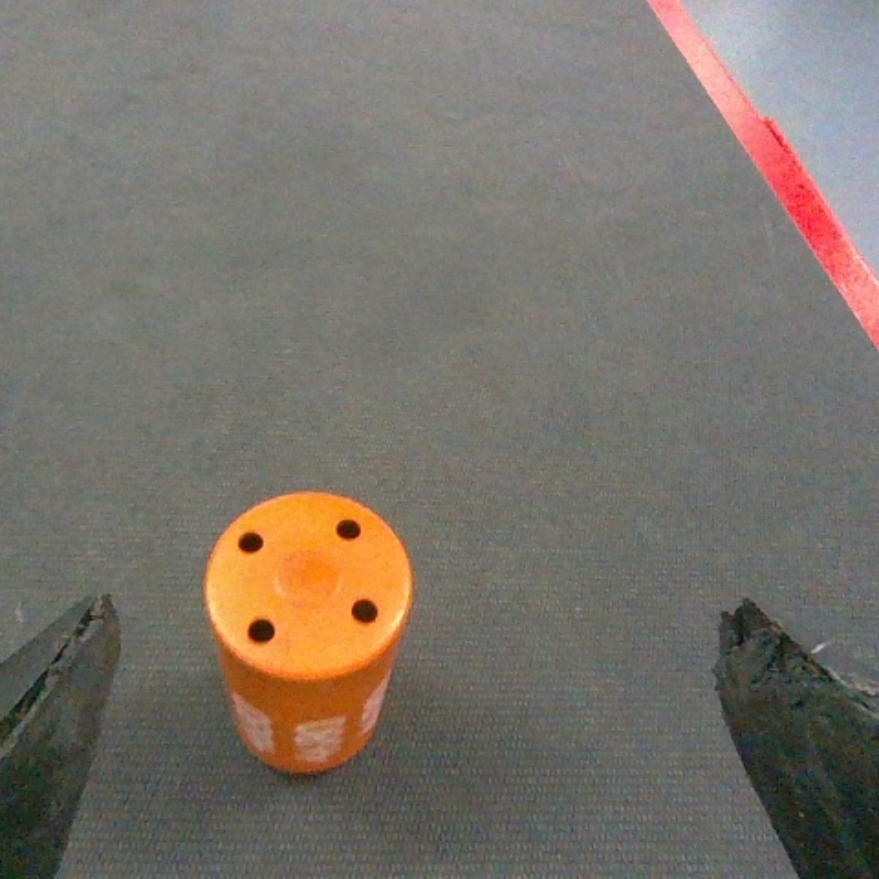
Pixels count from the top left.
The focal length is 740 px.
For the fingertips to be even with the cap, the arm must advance 3.3 centimetres.
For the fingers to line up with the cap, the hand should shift 1.7 centimetres left.
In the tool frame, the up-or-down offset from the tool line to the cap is 3.2 centimetres down.
